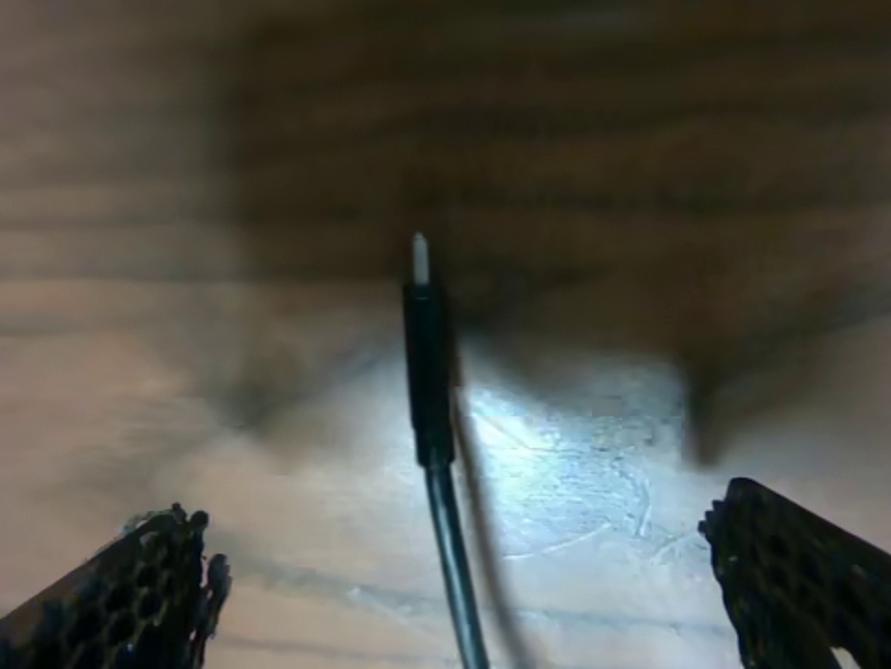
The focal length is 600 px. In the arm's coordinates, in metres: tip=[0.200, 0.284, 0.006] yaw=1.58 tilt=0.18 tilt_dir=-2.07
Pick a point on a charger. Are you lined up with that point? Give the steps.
Charger: pixel (427, 354)
Where the gripper would land: (450, 494)
Offset right in the image ≈ -0.004 m
Offset up in the image ≈ 0.028 m
Image right, in the arm's axes = (cos(yaw), sin(yaw)) = (cos(1.58), sin(1.58)) = (-0.009, 1.000)
Image up, in the arm's axes = (-sin(yaw), cos(yaw)) = (-1.000, -0.009)
Move = offset right × image right + offset up × image up = -0.004 × (-0.009, 1.000) + 0.028 × (-1.000, -0.009) = (-0.028, -0.004) m
New position = tip + move = (0.200, 0.284) + (-0.028, -0.004) = (0.172, 0.280) m
Distance to move = √((-0.028)² + (-0.004)²) = 0.028 m
Lined up (within 0.02 m)? 0.028 ≥ 0.02, so no
